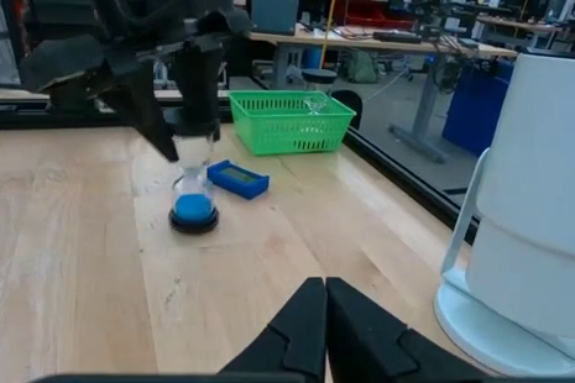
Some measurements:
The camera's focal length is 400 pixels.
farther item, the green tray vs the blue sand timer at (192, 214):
the green tray
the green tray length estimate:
14.9 centimeters
